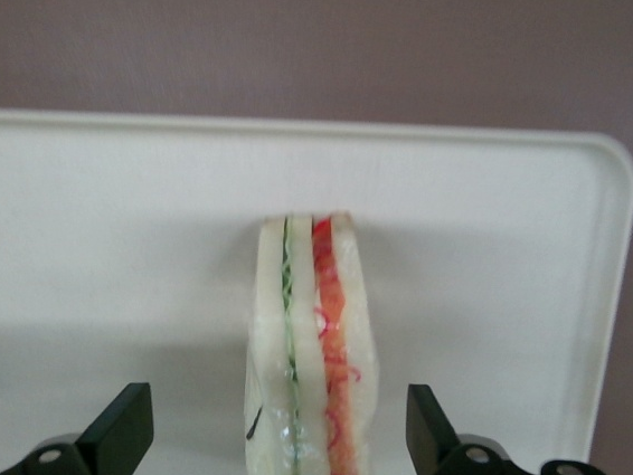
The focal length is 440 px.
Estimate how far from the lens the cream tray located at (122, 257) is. 8.8 inches.
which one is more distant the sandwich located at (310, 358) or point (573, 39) Point (573, 39).
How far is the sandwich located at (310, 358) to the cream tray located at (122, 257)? 4.8 inches.
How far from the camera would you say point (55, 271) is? 8.7 inches.
